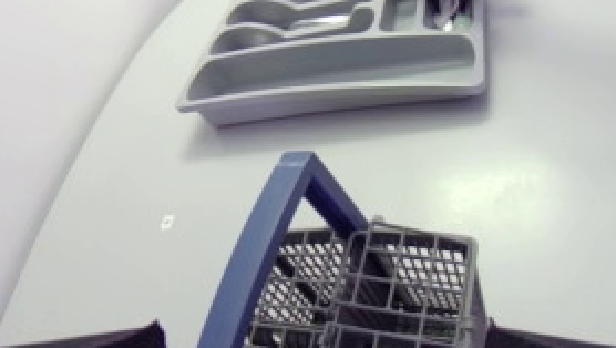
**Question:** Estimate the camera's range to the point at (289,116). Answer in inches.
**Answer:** around 23.0in

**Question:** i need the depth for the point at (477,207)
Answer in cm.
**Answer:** around 41.8cm

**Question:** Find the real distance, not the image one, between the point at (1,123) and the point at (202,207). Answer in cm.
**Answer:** around 36.2cm

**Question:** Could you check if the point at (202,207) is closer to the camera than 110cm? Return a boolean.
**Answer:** true

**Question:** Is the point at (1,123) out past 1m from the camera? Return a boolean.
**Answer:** false

